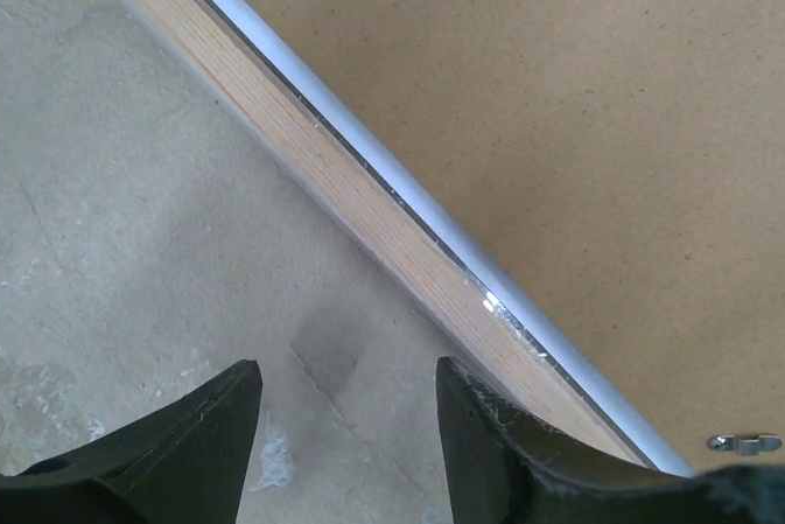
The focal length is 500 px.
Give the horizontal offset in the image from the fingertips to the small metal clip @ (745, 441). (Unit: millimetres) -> 166 millimeters to the right
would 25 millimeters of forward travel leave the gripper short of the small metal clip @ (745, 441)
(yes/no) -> no
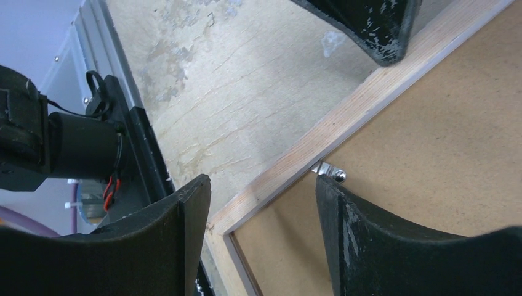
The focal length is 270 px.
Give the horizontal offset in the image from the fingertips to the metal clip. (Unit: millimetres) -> 38 millimeters to the right
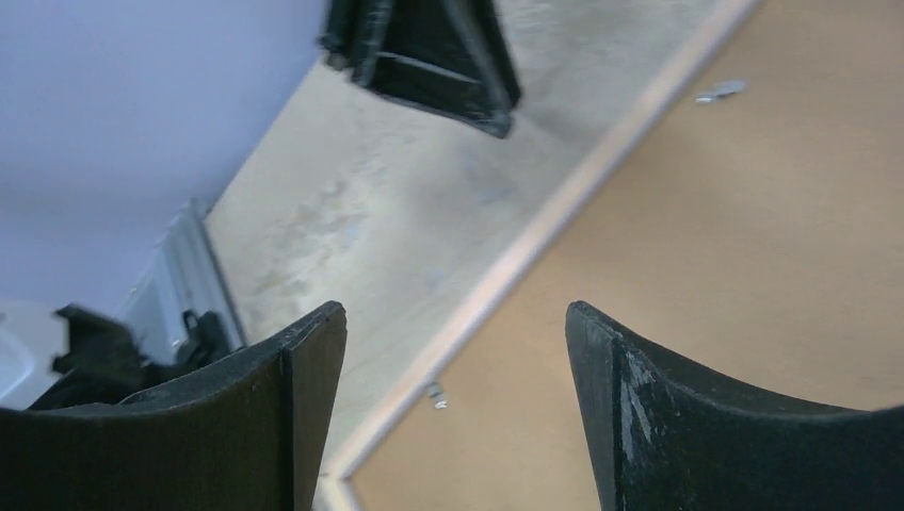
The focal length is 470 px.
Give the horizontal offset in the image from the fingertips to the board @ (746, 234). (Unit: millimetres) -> 141 millimeters to the right
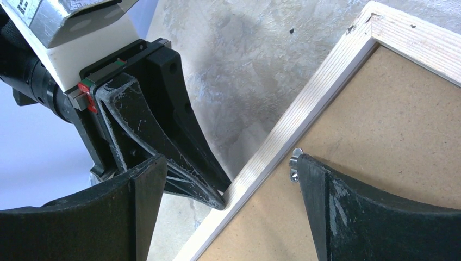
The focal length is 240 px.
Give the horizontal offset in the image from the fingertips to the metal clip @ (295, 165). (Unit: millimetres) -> 42 millimeters to the right
